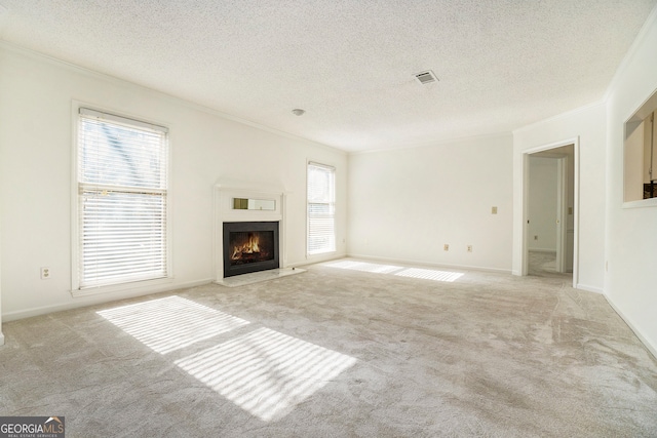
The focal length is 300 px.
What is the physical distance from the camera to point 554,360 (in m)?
2.07

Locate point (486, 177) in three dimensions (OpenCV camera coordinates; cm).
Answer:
(290, -75, 548)

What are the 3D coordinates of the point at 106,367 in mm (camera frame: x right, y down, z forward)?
(-1448, 970, 1941)

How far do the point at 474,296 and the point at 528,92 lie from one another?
8.43 feet

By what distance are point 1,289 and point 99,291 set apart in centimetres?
75

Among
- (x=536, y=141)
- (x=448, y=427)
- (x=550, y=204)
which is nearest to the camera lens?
(x=448, y=427)

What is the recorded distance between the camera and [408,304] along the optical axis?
340cm

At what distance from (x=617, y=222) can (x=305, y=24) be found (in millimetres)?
3743

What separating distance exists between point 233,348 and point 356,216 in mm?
5229

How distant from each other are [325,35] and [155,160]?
2.66 metres

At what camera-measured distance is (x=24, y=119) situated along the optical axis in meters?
2.84

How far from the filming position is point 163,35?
2.54m

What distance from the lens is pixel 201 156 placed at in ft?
14.0

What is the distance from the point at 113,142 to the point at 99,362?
2.52 metres

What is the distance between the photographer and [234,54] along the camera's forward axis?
2836 mm

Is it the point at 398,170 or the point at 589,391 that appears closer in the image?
the point at 589,391

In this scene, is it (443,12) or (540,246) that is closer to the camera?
(443,12)

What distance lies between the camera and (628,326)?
269cm

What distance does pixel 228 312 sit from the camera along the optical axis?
307 cm

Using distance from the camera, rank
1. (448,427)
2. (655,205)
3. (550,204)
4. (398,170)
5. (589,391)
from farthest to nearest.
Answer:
(550,204)
(398,170)
(655,205)
(589,391)
(448,427)

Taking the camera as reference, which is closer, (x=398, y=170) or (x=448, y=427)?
(x=448, y=427)

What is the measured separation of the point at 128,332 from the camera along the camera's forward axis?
8.25 feet

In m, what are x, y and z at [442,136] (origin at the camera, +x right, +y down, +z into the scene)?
(2.19, -1.57, 5.70)
